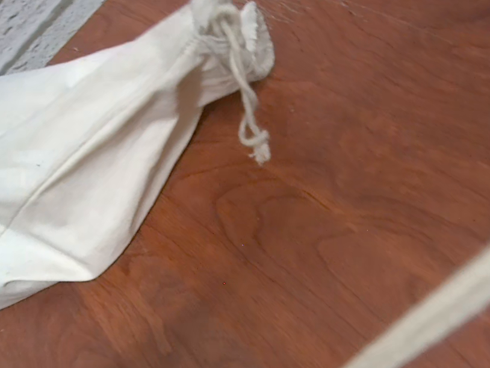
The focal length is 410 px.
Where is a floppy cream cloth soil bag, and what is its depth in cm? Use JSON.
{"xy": [64, 142], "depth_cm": 22.6}
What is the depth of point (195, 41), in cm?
22.8
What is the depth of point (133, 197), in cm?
25.2
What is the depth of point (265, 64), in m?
0.28
